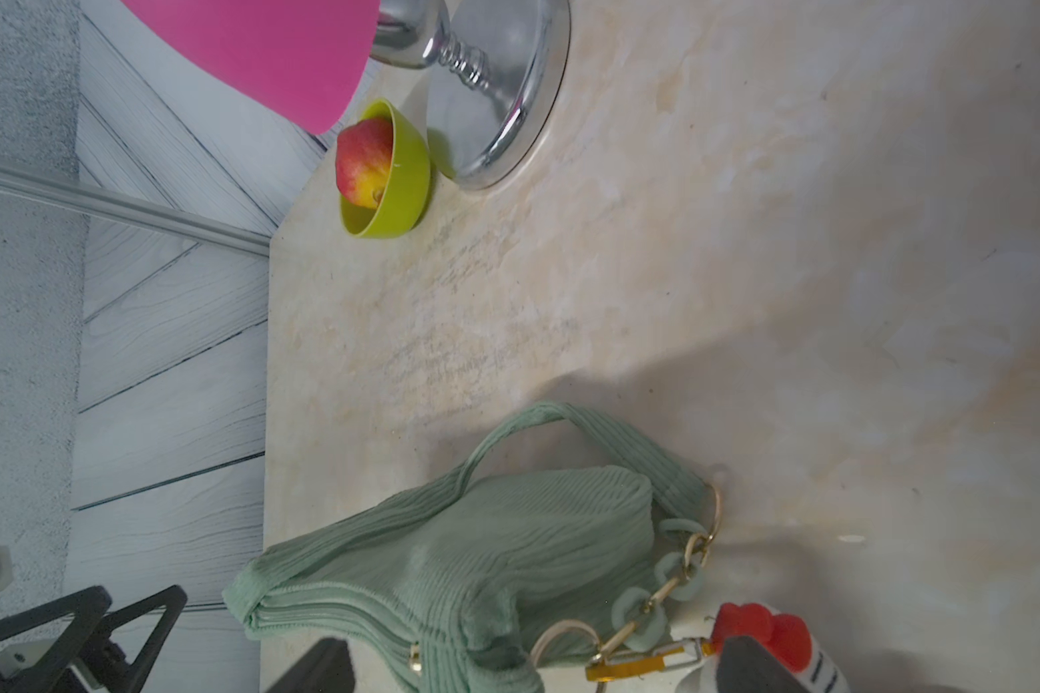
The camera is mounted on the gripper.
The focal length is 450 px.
Would a camera move just long enough to touch the plush cat keychain be too short to touch the red-yellow fruit at (364, 144)?
=> yes
An instruction says 'move ___ from the plush cat keychain to reach the red-yellow fruit at (364, 144)' in the camera's view. Which word would make it wrong, right or left?
=> right
Two claims: the red-yellow fruit at (364, 144) is to the left of the plush cat keychain, or the red-yellow fruit at (364, 144) is to the right of the plush cat keychain, from the camera's view. Which direction appears in the true claim: right or left?
=> left
If a point cloud filter discards everything nearer than a cutoff distance, which of the red-yellow fruit at (364, 144) or the plush cat keychain could survive while the other is cut?
=> the red-yellow fruit
